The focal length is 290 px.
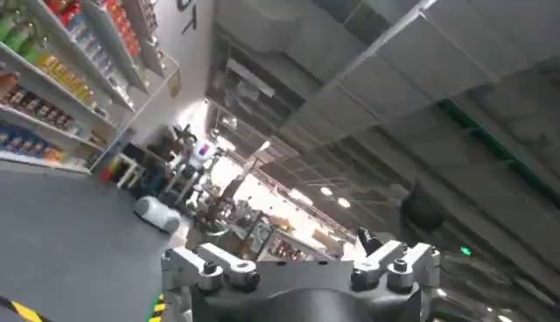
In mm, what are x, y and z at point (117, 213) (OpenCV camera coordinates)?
(-1956, 555, 3393)

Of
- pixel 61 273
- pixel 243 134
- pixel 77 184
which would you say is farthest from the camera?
pixel 243 134

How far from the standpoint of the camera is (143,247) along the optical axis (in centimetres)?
272.7

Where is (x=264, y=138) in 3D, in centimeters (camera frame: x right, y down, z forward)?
(-51.8, -77.2, 799.1)

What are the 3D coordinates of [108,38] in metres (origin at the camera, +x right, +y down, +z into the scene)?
(-1.518, -1.110, 2.492)

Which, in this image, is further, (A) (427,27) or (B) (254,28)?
(B) (254,28)

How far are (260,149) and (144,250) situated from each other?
5.55 meters

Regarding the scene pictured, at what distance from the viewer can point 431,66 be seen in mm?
2876

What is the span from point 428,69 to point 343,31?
1654 millimetres

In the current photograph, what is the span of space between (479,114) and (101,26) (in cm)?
415.5

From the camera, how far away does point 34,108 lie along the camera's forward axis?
7.158 ft

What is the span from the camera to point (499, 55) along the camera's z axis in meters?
2.40

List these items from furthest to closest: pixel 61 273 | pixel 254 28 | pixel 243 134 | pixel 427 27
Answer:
pixel 243 134
pixel 254 28
pixel 427 27
pixel 61 273

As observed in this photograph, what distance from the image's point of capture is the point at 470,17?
2.28m

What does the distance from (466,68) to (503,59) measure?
0.994 feet

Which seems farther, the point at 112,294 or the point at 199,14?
the point at 199,14

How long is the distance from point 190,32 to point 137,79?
6.019ft

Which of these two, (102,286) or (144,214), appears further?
(144,214)

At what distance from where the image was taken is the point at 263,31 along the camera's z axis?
4.62m

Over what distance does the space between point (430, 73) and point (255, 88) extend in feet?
13.61

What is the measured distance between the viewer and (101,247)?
208.3 centimetres

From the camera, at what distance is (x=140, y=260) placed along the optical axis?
2.31m

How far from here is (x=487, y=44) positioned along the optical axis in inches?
93.58
